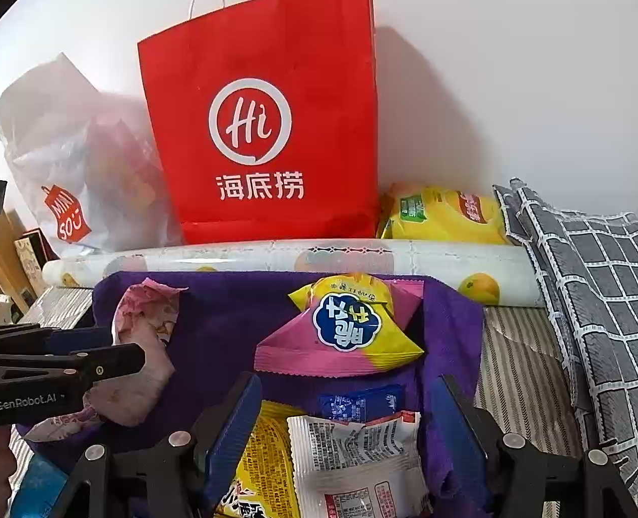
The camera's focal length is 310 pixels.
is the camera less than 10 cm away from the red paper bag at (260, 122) no
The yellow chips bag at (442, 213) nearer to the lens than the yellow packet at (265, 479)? no
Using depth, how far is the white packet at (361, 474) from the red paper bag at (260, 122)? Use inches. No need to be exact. 11 in
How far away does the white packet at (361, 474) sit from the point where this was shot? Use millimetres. 113 mm
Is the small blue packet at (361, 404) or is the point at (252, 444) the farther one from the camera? the small blue packet at (361, 404)
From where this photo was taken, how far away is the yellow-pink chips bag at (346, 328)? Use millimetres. 175 mm
